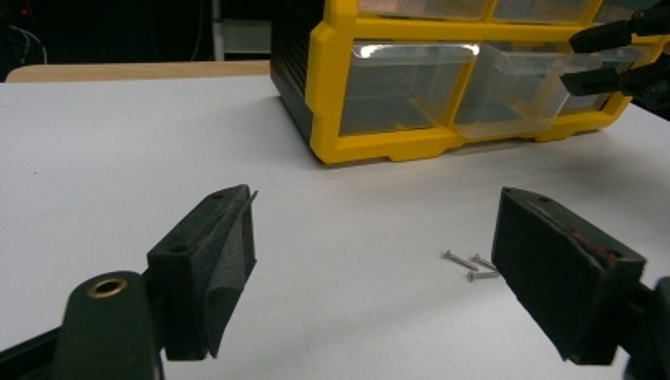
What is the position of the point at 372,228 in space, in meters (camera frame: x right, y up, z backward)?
(0.027, -0.028, -0.264)

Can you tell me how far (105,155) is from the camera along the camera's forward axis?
0.285 m

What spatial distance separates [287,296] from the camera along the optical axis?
210mm

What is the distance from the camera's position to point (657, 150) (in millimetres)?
435

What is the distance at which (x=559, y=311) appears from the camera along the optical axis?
0.245ft

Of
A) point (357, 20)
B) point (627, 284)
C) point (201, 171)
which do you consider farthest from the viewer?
point (201, 171)

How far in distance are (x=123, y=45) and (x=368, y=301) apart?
157.1 centimetres

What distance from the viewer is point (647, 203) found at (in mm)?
339

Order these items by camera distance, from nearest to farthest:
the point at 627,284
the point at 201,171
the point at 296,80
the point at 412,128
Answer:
the point at 627,284 → the point at 201,171 → the point at 296,80 → the point at 412,128

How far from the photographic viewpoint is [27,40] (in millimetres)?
1329

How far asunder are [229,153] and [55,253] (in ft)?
0.462

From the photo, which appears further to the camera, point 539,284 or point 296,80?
point 296,80

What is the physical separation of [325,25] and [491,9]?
0.460ft

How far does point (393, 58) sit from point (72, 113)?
0.286 m

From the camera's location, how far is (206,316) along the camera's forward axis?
0.236 feet

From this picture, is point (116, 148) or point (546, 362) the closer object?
point (546, 362)

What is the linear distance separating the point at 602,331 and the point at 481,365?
14.6cm

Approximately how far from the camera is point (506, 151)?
37.7cm

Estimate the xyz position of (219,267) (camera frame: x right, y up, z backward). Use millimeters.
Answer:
(-25, -17, -79)

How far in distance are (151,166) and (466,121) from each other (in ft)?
0.891

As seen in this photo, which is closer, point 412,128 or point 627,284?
point 627,284

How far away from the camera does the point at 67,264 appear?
205 mm

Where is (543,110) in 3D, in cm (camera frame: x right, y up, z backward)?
(19.7, 7.5, -33.7)
